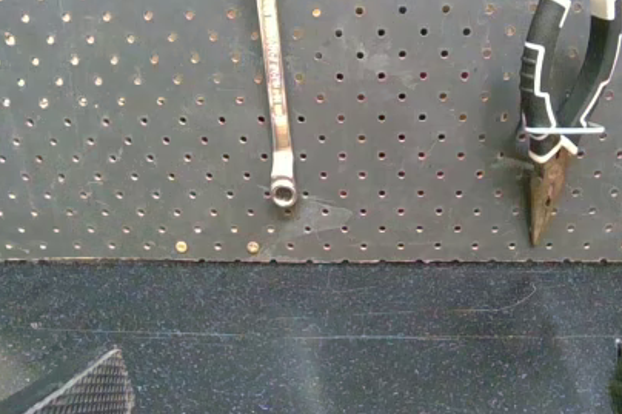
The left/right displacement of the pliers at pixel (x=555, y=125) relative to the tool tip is 0.101m to the right.
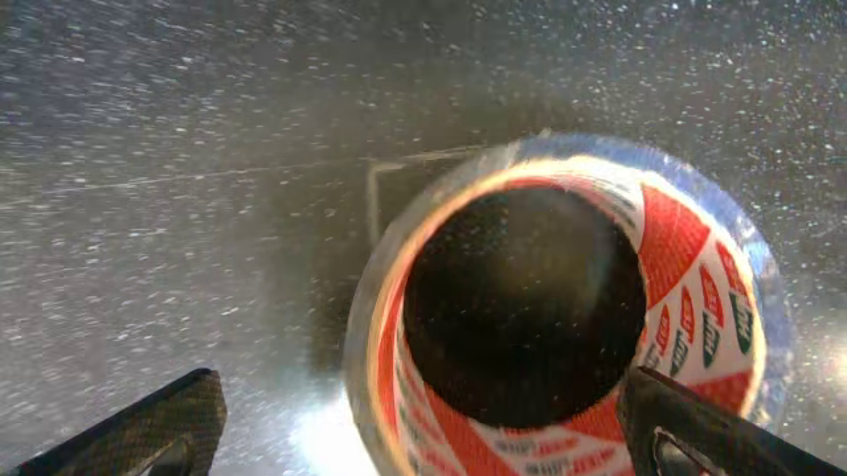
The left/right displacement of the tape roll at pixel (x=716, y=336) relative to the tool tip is 0.061m to the right.
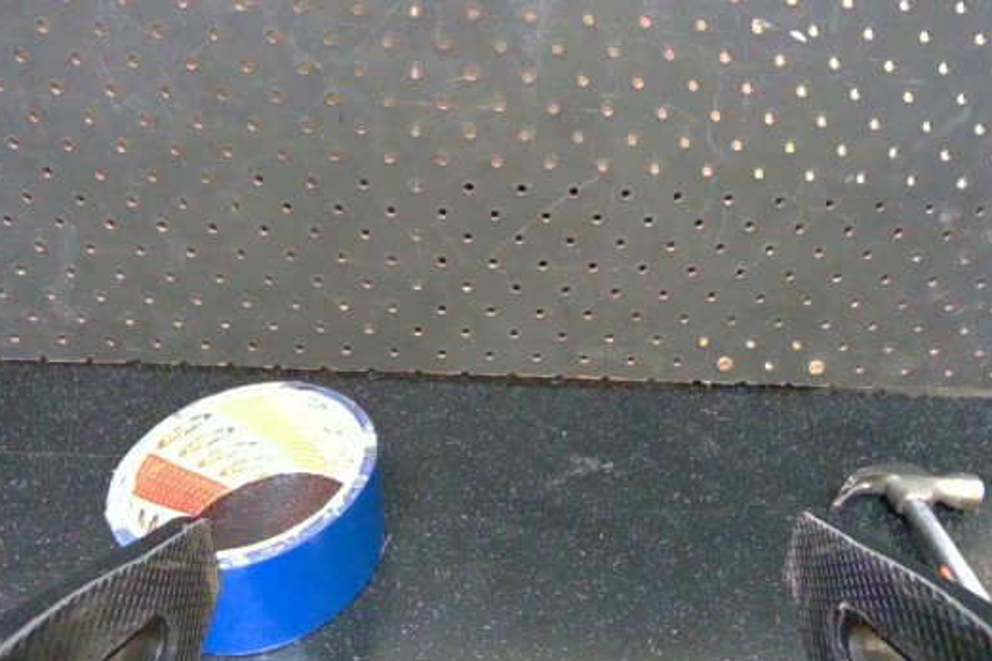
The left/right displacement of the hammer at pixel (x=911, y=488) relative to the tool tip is 0.175m to the right.
